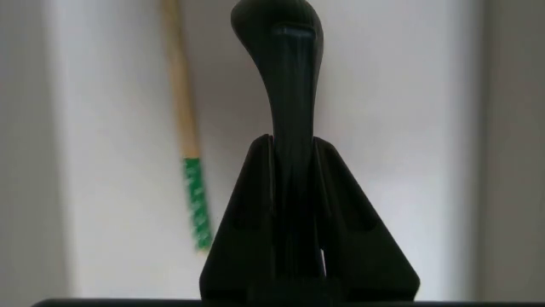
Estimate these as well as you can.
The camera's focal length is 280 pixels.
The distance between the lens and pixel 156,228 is 23 cm.
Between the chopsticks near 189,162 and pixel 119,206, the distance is 7 cm.
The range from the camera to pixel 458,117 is 21 cm.
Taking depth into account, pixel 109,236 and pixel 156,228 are 4 cm apart.
